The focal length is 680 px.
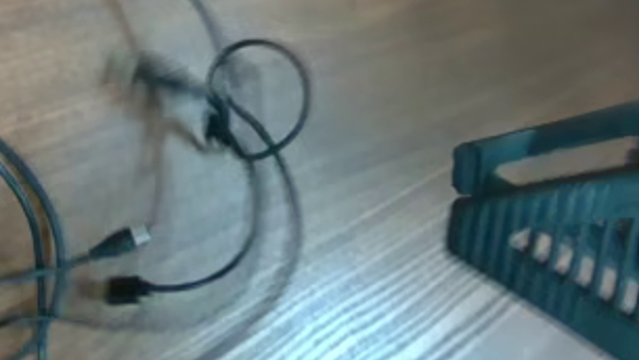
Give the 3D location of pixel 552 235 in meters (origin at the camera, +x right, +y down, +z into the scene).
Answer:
(0.054, 0.013, 0.170)

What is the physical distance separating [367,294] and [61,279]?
21.7 centimetres

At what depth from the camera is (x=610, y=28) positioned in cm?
69.8

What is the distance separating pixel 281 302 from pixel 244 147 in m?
0.097

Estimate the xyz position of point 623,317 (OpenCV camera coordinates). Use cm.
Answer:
(6.7, 3.1, 16.2)

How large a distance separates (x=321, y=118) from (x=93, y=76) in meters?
0.156

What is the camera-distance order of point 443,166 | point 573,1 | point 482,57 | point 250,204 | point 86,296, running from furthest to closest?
point 573,1, point 482,57, point 443,166, point 250,204, point 86,296

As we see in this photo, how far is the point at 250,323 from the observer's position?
0.394 m

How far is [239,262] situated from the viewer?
389 millimetres

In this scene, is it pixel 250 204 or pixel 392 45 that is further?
pixel 392 45

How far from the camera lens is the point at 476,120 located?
548 mm

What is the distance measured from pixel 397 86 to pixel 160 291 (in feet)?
0.743

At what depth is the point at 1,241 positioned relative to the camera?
0.967 ft

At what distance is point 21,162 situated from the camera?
0.301 m

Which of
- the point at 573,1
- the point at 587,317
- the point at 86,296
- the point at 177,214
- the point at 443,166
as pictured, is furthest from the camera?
the point at 573,1

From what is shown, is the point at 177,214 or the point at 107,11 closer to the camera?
the point at 107,11

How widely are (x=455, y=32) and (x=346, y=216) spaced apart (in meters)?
0.177

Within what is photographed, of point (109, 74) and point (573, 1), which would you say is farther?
point (573, 1)

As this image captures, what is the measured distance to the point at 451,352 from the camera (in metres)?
0.528

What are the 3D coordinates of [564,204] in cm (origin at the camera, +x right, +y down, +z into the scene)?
(5.4, 0.6, 16.2)

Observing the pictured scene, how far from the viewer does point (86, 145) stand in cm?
32.4

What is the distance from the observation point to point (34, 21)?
0.306 metres

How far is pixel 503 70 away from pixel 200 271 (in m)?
0.324
